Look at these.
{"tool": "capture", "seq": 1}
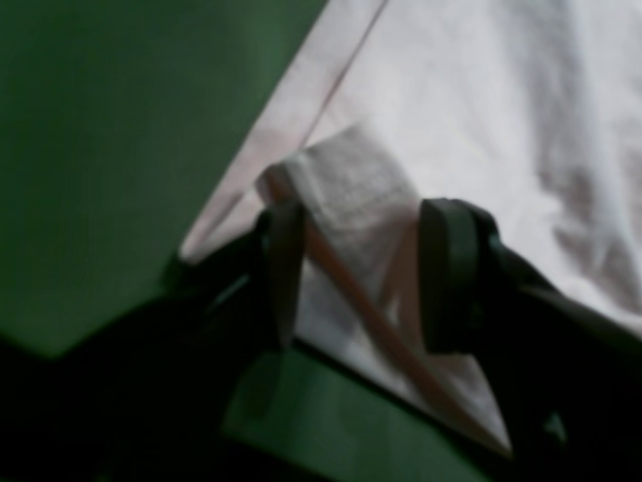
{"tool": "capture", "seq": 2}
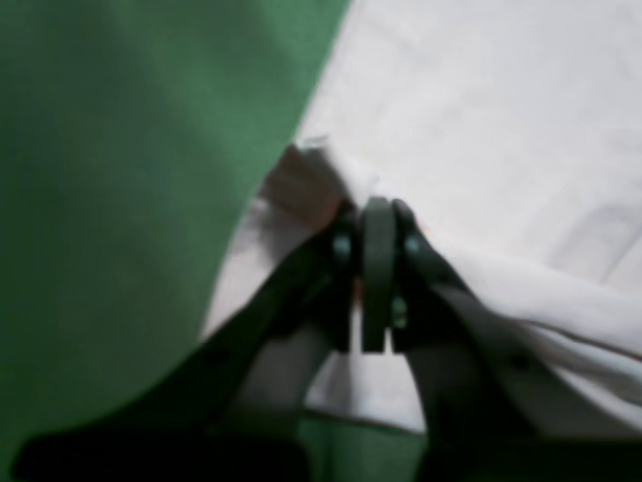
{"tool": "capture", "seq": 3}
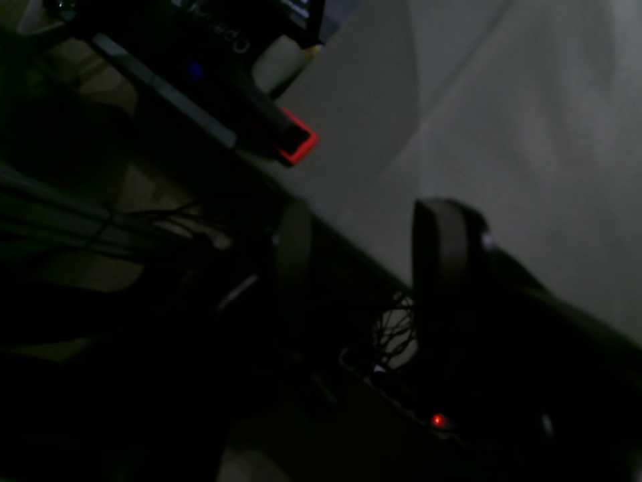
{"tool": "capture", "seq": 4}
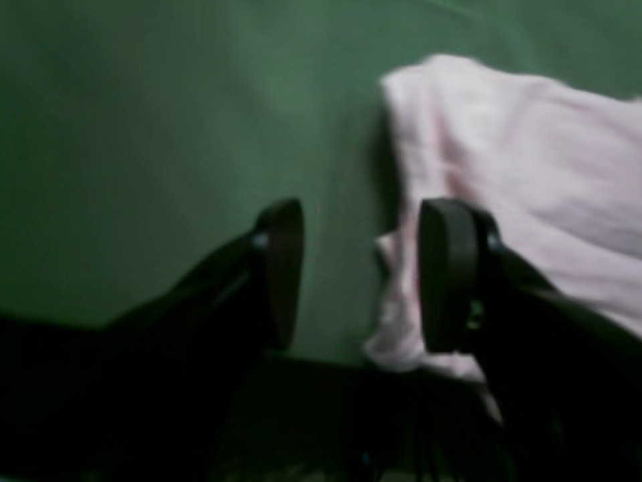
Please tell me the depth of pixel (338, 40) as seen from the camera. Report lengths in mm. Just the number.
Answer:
194
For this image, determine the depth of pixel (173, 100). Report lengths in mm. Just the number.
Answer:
188
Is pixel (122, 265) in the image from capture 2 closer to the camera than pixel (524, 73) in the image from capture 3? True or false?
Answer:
True
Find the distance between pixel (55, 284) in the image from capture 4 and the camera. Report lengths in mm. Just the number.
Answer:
185
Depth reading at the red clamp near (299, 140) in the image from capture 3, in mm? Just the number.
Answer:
266
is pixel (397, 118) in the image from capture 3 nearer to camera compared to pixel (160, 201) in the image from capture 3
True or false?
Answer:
True
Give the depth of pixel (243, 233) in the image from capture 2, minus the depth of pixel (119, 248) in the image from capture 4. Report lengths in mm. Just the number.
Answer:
-32
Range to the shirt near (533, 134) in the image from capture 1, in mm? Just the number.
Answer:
168
